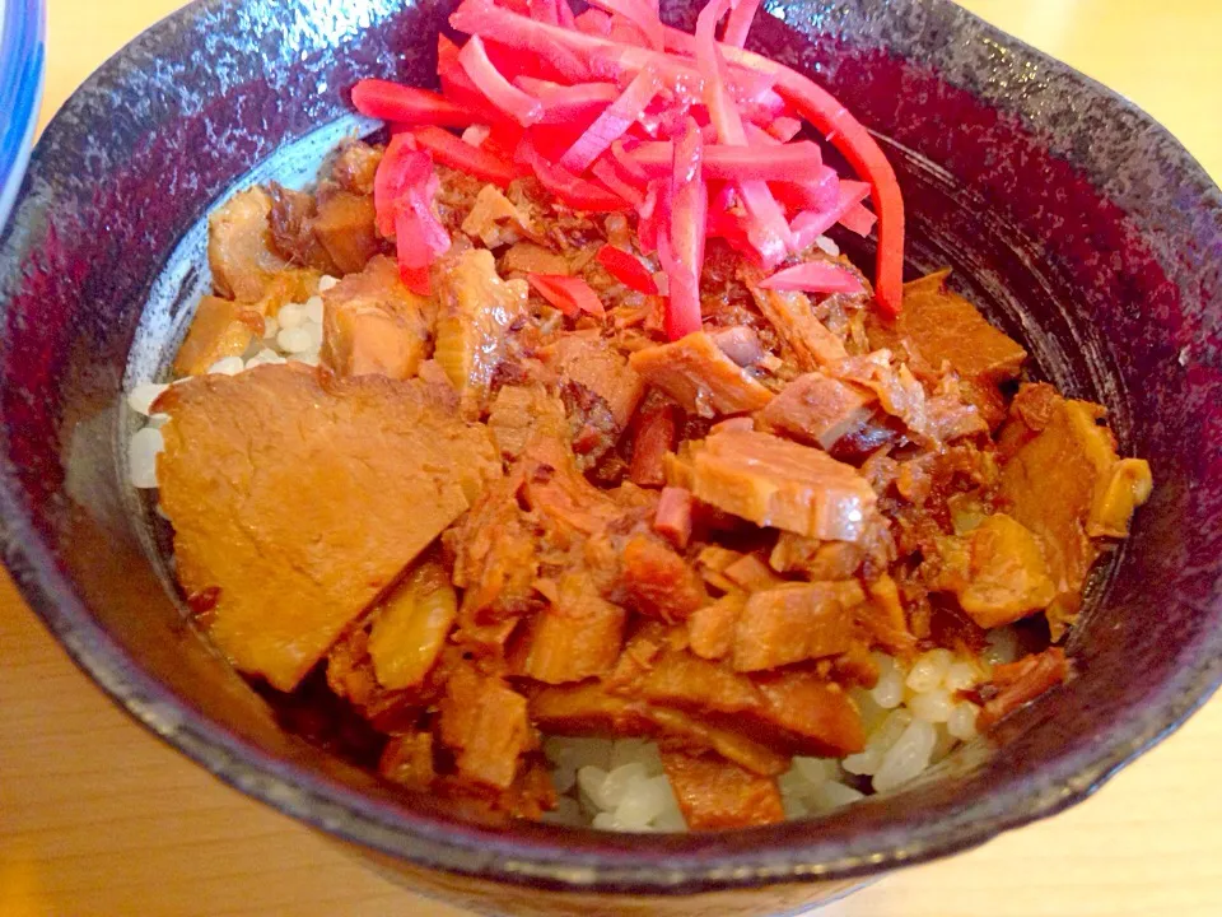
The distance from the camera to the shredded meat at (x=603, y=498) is 13.5 centimetres.
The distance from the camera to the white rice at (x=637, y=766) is 13.3 centimetres.
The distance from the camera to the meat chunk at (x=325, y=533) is 12.7 centimetres.
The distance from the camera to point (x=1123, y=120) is 14.8 centimetres.
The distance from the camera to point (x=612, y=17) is 16.5 centimetres.
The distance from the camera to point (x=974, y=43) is 16.0 centimetres.
